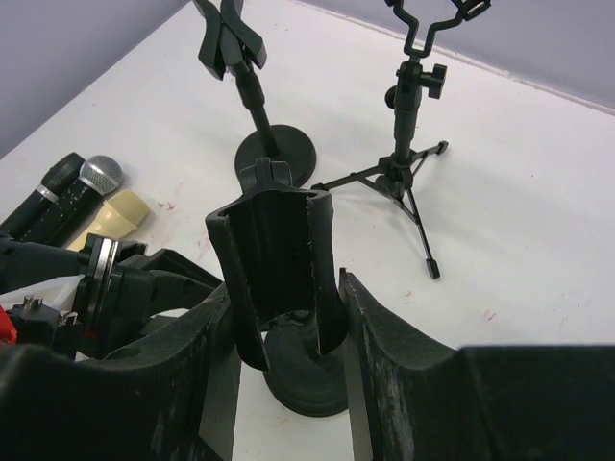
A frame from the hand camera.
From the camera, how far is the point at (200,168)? About 0.529 metres
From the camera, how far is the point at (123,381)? About 0.045 metres
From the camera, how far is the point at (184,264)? About 0.257 metres
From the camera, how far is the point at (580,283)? About 0.390 metres
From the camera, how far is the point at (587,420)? About 0.030 metres
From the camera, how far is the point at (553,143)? About 0.467 metres
